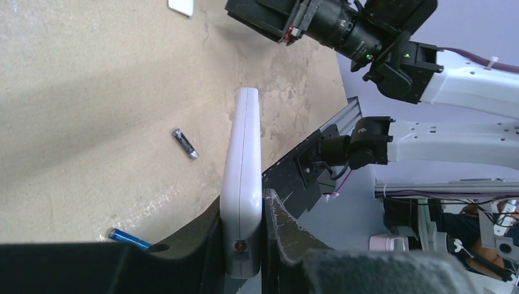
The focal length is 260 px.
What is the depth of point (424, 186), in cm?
74.4
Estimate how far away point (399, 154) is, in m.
0.44
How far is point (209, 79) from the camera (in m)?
0.36
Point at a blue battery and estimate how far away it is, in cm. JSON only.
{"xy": [114, 233], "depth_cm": 24.8}
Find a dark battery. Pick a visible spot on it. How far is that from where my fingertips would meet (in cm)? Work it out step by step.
Where the fingertips would meet: pixel (249, 192), depth: about 14.8 cm
Dark battery: pixel (186, 145), depth: about 31.7 cm
Forward = object depth - fingertip depth = 31.7 - 14.8 = 16.9 cm
Right of the fingertips: about -8.5 cm
Down from the fingertips: about -2.9 cm
Straight-line distance = sqrt(forward^2 + right^2 + down^2) = sqrt(16.9^2 + (-8.5)^2 + (-2.9)^2) = 19.1 cm
